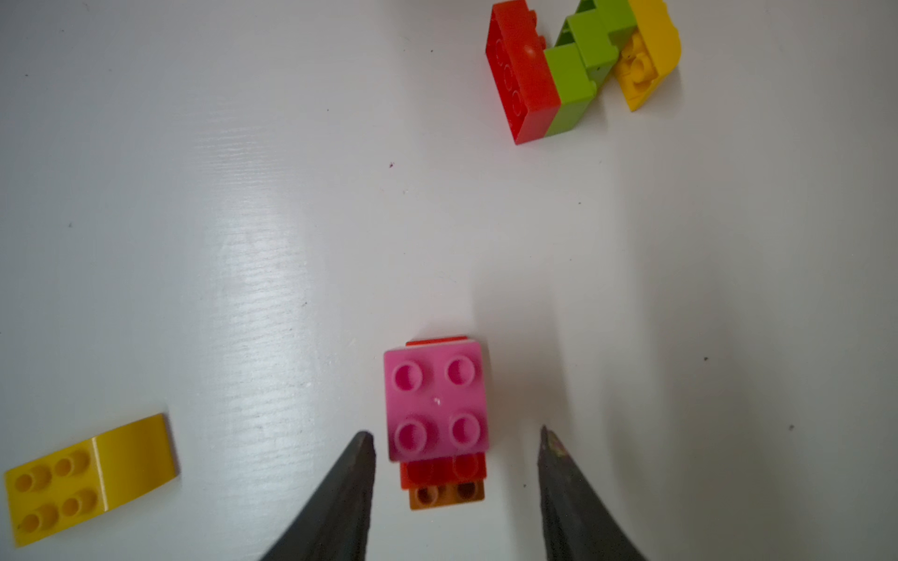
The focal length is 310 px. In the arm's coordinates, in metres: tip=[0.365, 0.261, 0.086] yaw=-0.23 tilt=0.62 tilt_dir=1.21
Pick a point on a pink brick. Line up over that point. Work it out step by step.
Pink brick: at (438, 408)
Where the gripper would land: (449, 435)
Gap right in the image ≈ -0.004 m
Gap up in the image ≈ 0.008 m
Image right, in the arm's axes = (cos(yaw), sin(yaw)) = (cos(-0.23), sin(-0.23)) = (0.974, -0.228)
Image up, in the arm's axes = (-sin(yaw), cos(yaw)) = (0.228, 0.974)
Move = gap right × image right + gap up × image up = -0.004 × (0.974, -0.228) + 0.008 × (0.228, 0.974) = (-0.002, 0.009) m
New position = tip + move = (0.365, 0.261) + (-0.002, 0.009) = (0.363, 0.270) m
Distance to move = √((-0.002)² + 0.009²) = 0.009 m
Lined up before moving (within 0.02 m)? 0.009 < 0.02, so yes
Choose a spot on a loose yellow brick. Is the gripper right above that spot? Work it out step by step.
Loose yellow brick: at (92, 478)
Where the gripper would land: (449, 435)
Gap right in the image ≈ -0.156 m
Gap up in the image ≈ -0.027 m
Image right, in the arm's axes = (cos(yaw), sin(yaw)) = (cos(-0.23), sin(-0.23)) = (0.974, -0.228)
Image up, in the arm's axes = (-sin(yaw), cos(yaw)) = (0.228, 0.974)
Move = gap right × image right + gap up × image up = -0.156 × (0.974, -0.228) + (-0.027) × (0.228, 0.974) = (-0.158, 0.009) m
New position = tip + move = (0.365, 0.261) + (-0.158, 0.009) = (0.207, 0.270) m
Distance to move = √((-0.158)² + 0.009²) = 0.158 m
Lined up (within 0.02 m)? 0.158 ≥ 0.02, so no
